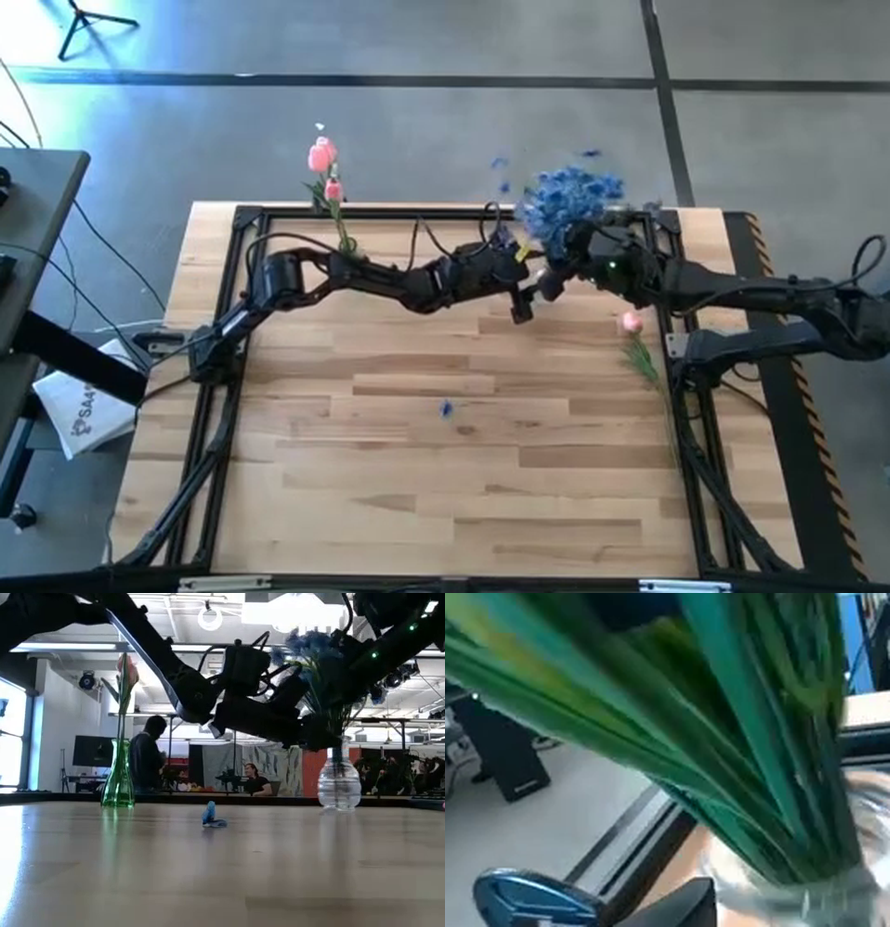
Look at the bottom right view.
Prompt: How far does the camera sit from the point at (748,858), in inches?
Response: about 4.5 inches

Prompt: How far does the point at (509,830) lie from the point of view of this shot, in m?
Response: about 2.885 metres

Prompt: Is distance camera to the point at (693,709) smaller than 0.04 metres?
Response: no

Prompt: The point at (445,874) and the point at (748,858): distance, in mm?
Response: about 2829 millimetres

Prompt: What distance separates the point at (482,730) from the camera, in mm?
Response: about 3110 millimetres

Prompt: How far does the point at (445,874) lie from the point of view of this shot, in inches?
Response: about 107.2 inches

